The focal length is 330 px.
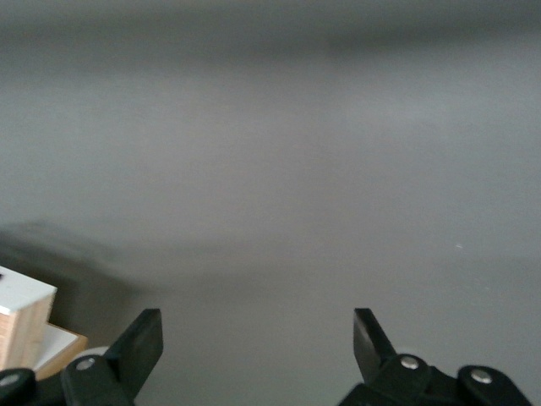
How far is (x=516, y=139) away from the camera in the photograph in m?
0.489

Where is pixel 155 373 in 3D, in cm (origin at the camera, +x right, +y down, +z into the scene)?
(-22.8, 33.0, 63.3)

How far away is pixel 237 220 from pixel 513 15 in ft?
1.677

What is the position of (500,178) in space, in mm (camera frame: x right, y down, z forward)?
(352, -41, 502)

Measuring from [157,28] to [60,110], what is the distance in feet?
0.733

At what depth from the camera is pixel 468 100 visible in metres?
0.488

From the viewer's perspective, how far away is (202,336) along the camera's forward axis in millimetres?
607

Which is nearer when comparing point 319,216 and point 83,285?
point 319,216

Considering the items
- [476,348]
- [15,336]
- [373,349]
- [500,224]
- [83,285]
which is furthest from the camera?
[83,285]

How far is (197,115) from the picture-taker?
1.765 ft

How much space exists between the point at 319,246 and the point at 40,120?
534 millimetres

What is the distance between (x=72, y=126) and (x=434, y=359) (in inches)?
29.53

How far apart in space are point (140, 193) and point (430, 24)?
0.534 meters

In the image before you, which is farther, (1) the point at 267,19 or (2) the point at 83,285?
(2) the point at 83,285

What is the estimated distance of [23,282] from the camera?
0.491 meters

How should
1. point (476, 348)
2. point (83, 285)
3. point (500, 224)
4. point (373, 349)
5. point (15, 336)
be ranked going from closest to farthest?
1. point (373, 349)
2. point (15, 336)
3. point (500, 224)
4. point (476, 348)
5. point (83, 285)

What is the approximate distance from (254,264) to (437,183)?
0.327m

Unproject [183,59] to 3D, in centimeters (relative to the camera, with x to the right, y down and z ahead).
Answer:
(-14.4, -23.3, 52.5)

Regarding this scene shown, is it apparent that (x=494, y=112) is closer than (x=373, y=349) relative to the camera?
No

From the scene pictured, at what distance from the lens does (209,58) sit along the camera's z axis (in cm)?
52.1

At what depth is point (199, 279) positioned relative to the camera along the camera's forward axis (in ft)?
1.930

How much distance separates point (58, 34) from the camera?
0.542 m

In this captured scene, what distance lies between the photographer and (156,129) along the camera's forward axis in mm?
550
